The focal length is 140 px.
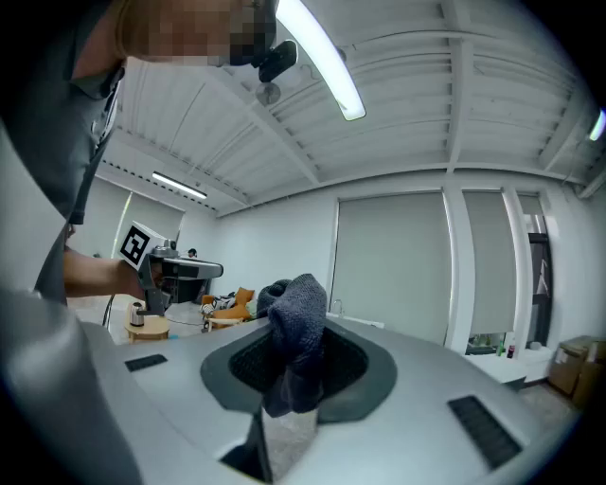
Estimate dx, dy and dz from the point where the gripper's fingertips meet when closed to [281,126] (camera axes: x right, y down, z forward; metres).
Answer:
(-0.245, -1.445, 1.278)

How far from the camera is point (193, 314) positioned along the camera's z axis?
237.3cm

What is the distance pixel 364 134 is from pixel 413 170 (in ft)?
2.61

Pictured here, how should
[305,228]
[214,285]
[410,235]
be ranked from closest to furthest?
1. [410,235]
2. [305,228]
3. [214,285]

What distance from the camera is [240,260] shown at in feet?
9.86

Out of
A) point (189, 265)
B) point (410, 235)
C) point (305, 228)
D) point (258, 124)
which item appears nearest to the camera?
point (189, 265)

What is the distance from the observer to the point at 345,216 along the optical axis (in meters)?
2.17

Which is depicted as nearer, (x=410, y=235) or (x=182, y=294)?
(x=182, y=294)

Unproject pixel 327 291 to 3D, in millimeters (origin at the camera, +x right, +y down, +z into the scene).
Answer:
(327, 633, 1888)

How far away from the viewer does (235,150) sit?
1800mm

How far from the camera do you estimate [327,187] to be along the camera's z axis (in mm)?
2310

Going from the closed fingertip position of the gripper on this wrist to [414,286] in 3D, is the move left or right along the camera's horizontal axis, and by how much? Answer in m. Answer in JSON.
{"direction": "right", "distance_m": 1.332}

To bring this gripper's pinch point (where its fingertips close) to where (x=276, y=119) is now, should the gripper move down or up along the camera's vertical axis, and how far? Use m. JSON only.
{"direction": "up", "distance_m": 1.476}

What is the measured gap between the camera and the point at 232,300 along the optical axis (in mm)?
2323

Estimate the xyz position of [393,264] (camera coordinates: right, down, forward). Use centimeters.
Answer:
(113.9, 24.9, 162.4)

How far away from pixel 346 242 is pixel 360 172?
1017 mm

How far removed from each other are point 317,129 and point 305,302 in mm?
1938

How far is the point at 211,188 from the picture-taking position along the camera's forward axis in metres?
2.90

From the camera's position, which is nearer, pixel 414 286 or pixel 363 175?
pixel 414 286

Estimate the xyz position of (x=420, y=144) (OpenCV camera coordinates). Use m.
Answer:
(1.444, -1.236, 1.237)

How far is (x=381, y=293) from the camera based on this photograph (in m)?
1.61

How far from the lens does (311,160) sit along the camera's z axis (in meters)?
1.94

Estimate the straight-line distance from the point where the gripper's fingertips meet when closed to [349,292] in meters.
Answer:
1.93

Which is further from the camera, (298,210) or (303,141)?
(298,210)

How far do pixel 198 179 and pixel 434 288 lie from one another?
4.03 metres

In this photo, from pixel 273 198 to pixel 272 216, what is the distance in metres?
0.36

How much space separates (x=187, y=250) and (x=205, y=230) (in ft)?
2.66
